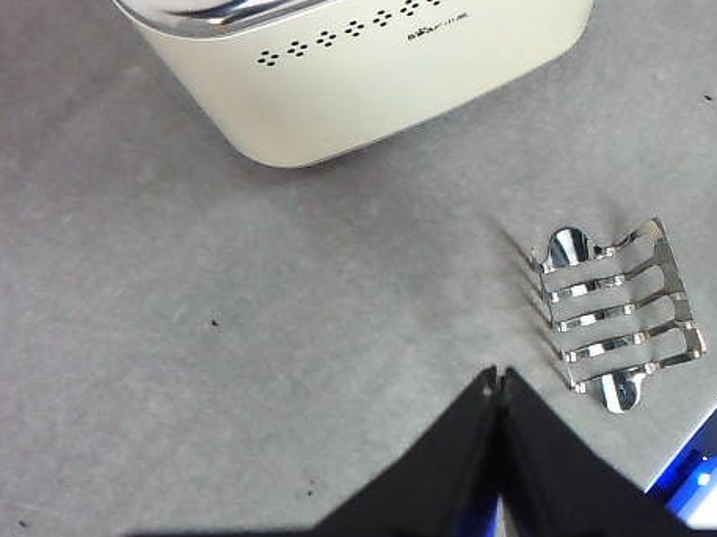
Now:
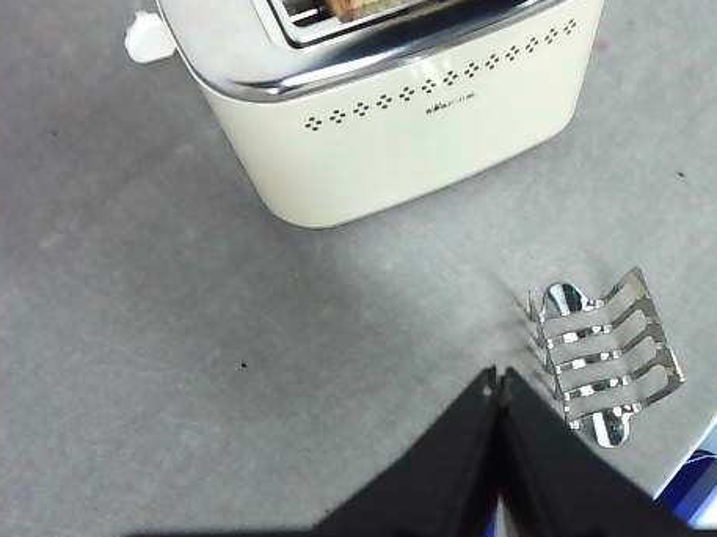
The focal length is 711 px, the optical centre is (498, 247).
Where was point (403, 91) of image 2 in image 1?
[378, 16]
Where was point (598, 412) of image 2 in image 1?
[608, 373]
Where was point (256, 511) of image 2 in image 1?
[235, 483]
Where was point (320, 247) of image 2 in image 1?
[295, 187]
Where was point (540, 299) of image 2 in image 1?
[545, 246]
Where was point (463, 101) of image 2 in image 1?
[453, 23]
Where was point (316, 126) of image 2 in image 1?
[271, 60]
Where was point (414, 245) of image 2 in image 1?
[402, 185]
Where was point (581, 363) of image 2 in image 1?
[590, 319]
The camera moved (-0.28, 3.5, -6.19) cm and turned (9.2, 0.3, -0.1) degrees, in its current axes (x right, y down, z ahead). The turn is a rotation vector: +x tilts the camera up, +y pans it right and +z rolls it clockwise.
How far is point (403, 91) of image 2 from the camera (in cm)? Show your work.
Match in image 1: (378, 16)
Lens distortion: small
Corrected for the turn = (378, 16) rotated by (-9.2, -0.3, 0.1) degrees = (379, 137)
Parallax in y = 137 - 91 = 46 px
Pixels from centre = 137 - 247 = -110 px
Depth = (focal length * move down - pixels from centre * move ahead) / parallax = (711 * 3.5 - (-110) * (-6.19)) / 46 = (2488.5 - 680.9) / 46 = 1807.6 / 46 = 39.3 cm
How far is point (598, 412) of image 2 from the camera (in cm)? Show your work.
Match in image 1: (608, 373)
Lens distortion: small
Corrected for the turn = (608, 373) rotated by (-9.2, -0.3, 0.1) degrees = (608, 495)
Parallax in y = 495 - 412 = 83 px
Pixels from centre = 495 - 247 = 248 px
Depth = (focal length * move down - pixels from centre * move ahead) / parallax = (711 * 3.5 - 248 * (-6.19)) / 83 = (2488.5 - (-1535.12)) / 83 = 4023.62 / 83 = 48.5 cm
